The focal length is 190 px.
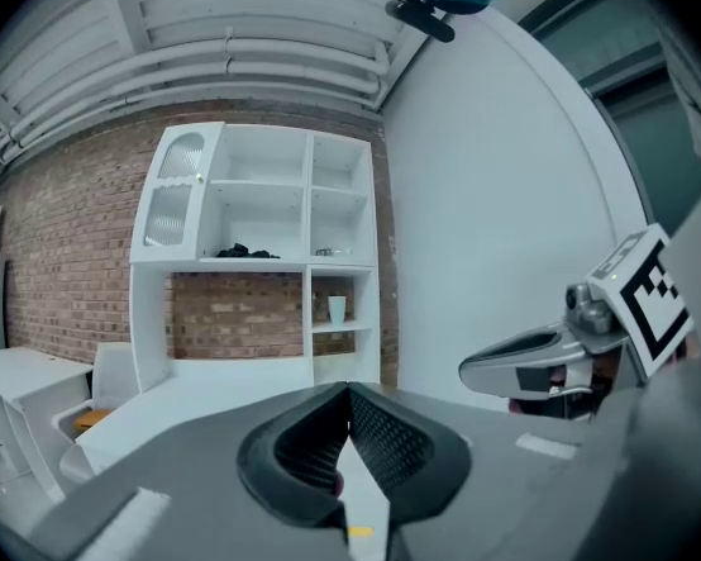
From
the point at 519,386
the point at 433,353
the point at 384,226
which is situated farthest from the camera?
the point at 384,226

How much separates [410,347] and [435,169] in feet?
3.393

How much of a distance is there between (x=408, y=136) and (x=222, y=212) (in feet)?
4.053

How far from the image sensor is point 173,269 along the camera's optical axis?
670 mm

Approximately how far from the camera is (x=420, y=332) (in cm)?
101.3

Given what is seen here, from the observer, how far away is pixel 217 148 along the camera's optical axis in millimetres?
635

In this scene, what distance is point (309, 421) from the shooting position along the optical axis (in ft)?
0.224

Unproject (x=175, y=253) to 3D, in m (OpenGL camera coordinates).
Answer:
(-0.626, 0.104, -0.543)

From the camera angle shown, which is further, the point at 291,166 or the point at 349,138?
the point at 291,166

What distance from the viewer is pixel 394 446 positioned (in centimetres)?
6.4

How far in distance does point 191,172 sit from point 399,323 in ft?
4.402

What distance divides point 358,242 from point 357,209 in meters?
0.175

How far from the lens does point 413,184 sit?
109.2 cm

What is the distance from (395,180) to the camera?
1251 mm

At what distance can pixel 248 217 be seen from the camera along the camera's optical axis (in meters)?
0.886

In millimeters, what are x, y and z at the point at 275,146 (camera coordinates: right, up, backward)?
(-381, 689, -836)

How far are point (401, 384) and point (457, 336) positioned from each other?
1.852 feet

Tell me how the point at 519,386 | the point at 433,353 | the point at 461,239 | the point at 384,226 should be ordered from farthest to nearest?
the point at 384,226 → the point at 433,353 → the point at 461,239 → the point at 519,386

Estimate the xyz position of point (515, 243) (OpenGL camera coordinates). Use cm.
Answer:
(60.6, 14.4, -57.1)

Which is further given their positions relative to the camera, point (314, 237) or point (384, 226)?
point (384, 226)

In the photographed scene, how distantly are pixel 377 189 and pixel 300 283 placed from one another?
0.832m

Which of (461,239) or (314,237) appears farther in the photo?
(314,237)

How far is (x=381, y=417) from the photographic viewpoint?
0.072 meters
